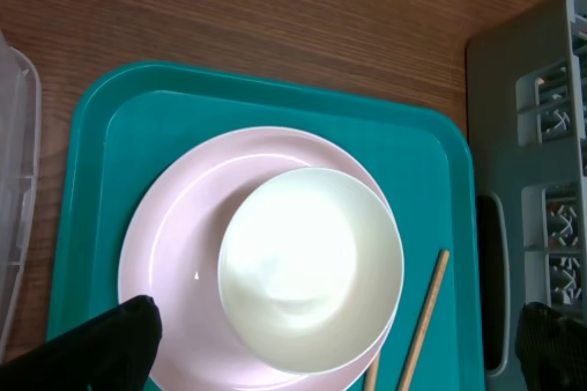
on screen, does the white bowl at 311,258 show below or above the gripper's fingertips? Above.
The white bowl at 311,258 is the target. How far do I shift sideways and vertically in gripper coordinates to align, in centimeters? Left 1.9 centimetres, then down 9.5 centimetres.
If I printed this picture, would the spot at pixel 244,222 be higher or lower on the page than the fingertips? Higher.
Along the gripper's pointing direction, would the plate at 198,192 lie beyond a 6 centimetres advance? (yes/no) Yes.
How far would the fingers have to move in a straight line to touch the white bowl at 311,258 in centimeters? approx 17.6 centimetres
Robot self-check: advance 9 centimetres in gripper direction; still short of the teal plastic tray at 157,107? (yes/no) Yes.
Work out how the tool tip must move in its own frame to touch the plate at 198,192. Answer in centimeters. Left 9.0 centimetres, then down 3.9 centimetres, then forward 14.2 centimetres.
